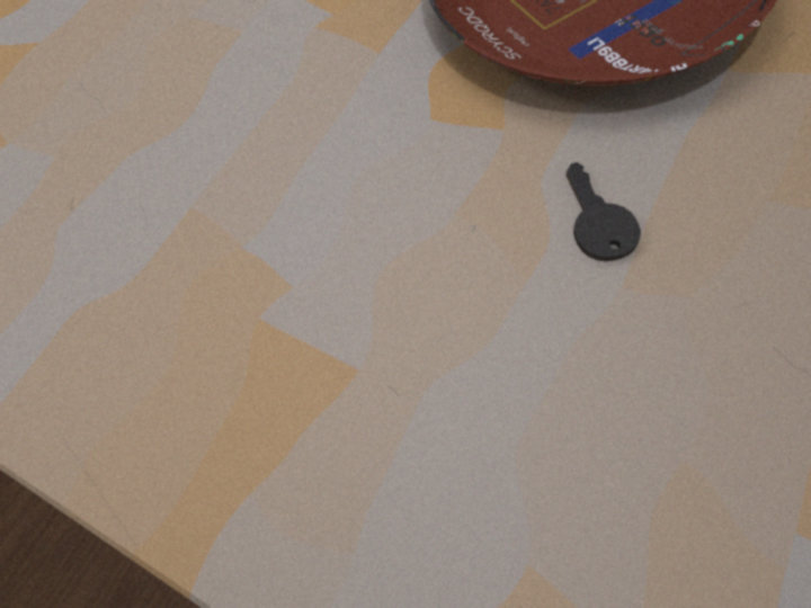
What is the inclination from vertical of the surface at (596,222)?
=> 90 deg
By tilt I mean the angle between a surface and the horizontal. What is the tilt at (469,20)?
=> 29 deg
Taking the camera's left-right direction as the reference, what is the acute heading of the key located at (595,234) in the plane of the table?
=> 67 deg
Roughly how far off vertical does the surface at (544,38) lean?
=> 90 deg
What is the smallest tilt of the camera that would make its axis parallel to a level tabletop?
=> 62 deg
